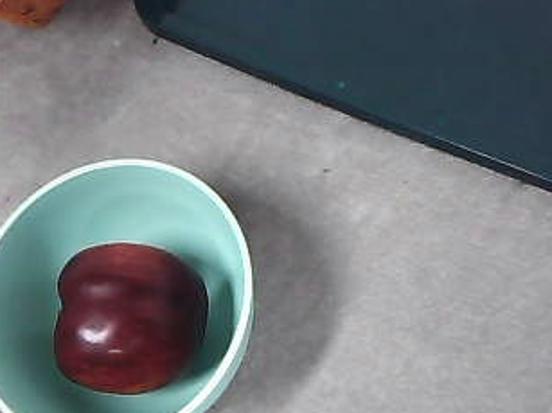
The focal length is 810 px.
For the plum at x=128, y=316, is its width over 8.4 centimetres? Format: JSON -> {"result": false}
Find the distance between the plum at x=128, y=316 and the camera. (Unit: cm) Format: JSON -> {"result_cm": 31.2}
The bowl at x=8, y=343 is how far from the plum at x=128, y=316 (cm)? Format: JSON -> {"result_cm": 6.5}
